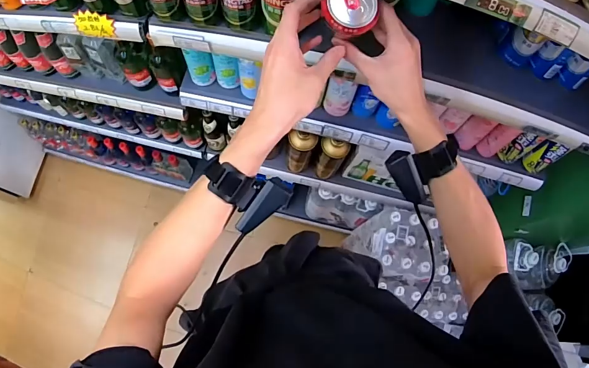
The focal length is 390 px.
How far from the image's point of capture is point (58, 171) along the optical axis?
165.0 cm

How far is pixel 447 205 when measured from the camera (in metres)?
0.46

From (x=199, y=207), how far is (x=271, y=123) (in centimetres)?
11.6

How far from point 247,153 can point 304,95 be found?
86mm

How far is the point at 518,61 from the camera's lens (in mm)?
554

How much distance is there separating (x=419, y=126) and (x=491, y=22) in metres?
0.32

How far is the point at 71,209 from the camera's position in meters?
1.61

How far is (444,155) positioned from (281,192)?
210 mm

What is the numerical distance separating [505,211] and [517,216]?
0.07 metres

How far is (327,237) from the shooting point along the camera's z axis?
172.5 centimetres

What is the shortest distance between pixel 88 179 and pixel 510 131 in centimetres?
168.7

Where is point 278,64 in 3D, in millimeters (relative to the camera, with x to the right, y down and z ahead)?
(-14, -125, 395)

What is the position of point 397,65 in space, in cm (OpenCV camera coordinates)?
(12.9, -13.6, 43.5)

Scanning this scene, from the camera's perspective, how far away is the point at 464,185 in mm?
444

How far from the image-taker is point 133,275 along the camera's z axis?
0.38m

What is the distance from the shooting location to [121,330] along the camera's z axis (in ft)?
1.12

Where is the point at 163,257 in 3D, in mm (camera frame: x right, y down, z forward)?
(-134, 79, 384)

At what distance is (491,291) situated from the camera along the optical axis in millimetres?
379
